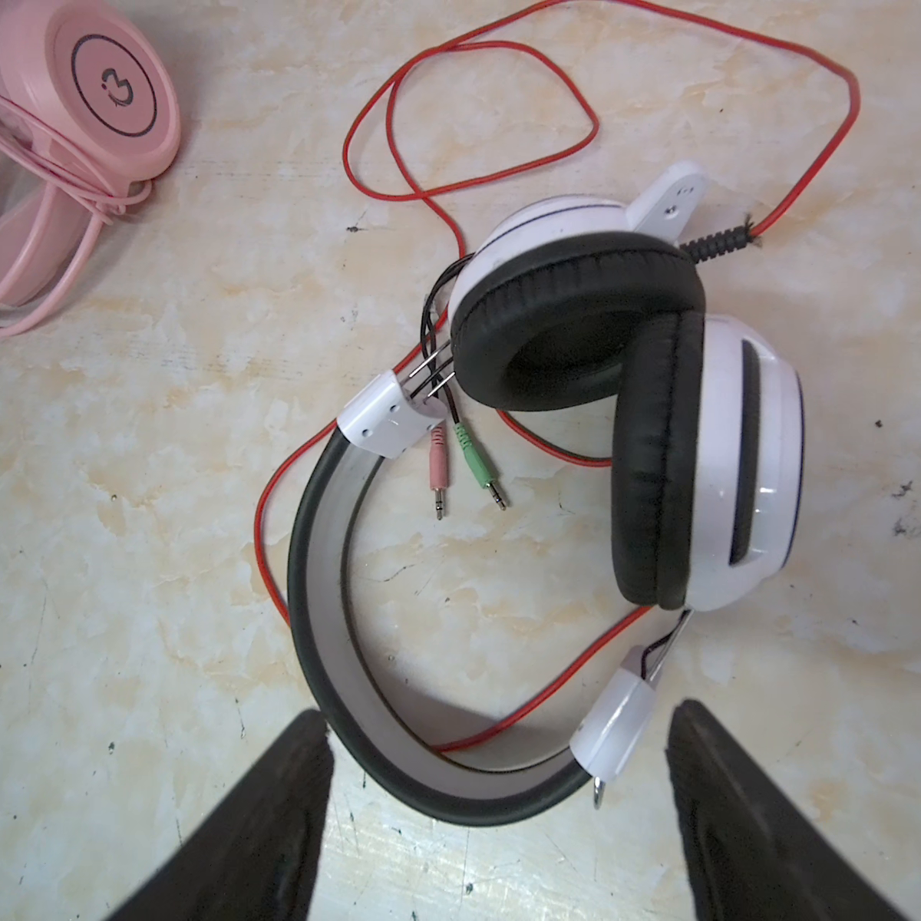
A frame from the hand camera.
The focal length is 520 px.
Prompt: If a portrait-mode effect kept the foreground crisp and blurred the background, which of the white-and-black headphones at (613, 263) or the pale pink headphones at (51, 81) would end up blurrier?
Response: the pale pink headphones

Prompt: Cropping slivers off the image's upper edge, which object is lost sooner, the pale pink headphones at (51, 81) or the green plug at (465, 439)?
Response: the pale pink headphones

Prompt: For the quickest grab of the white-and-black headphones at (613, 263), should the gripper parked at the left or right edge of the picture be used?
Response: right

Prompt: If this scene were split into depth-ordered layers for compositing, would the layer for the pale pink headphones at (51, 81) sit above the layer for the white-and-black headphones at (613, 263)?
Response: no

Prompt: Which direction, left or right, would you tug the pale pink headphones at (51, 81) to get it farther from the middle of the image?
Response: left

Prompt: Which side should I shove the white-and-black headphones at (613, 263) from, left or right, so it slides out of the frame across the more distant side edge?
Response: right

